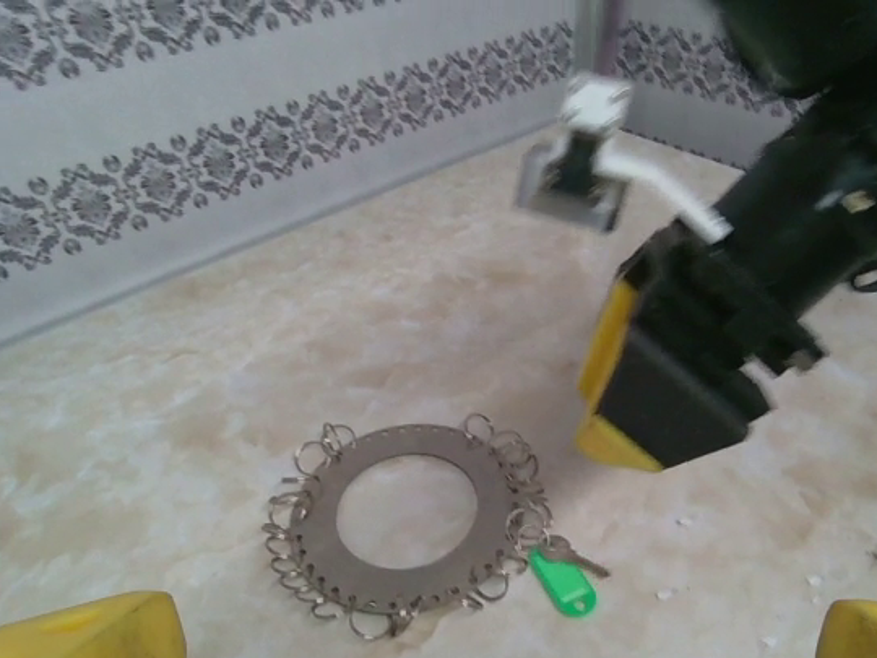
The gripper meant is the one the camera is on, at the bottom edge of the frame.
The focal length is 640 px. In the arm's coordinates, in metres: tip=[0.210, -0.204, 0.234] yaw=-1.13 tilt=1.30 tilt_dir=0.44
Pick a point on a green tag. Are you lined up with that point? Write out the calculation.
Green tag: at (564, 580)
Spot straight below the gripper: below the image
Offset right in the image ≈ 0.032 m
Offset up in the image ≈ 0.146 m
Image right, in the arm's axes = (cos(yaw), sin(yaw)) = (cos(-1.13), sin(-1.13)) = (0.427, -0.904)
Image up, in the arm's axes = (-sin(yaw), cos(yaw)) = (0.904, 0.427)
Move = offset right × image right + offset up × image up = 0.032 × (0.427, -0.904) + 0.146 × (0.904, 0.427) = (0.146, 0.033) m
New position = tip + move = (0.210, -0.204) + (0.146, 0.033) = (0.356, -0.171) m
Distance to move = √(0.146² + 0.033²) = 0.150 m
Lined up (within 0.02 m)? 0.150 ≥ 0.02, so no
